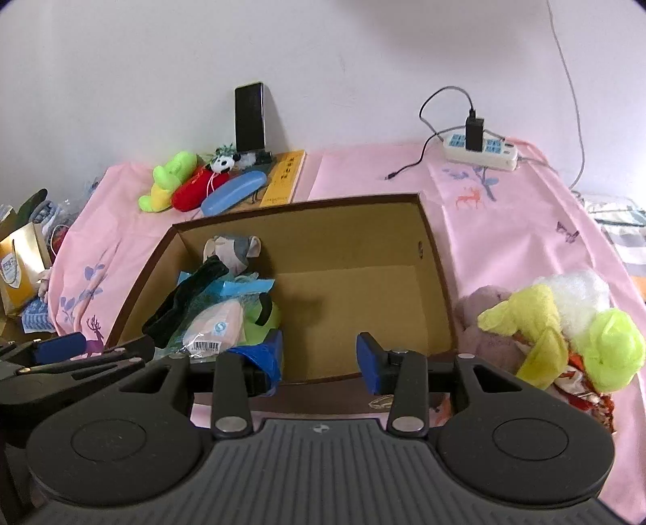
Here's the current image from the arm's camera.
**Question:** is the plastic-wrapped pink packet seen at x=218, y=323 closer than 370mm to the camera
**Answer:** yes

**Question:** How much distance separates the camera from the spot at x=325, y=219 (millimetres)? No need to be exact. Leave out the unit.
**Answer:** 346

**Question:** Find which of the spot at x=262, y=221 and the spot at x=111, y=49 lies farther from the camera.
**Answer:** spot at x=111, y=49

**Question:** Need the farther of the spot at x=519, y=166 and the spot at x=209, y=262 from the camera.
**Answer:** spot at x=519, y=166

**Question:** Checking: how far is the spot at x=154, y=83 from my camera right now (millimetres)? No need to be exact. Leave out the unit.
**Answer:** 564

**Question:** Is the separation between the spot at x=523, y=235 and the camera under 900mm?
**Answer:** yes

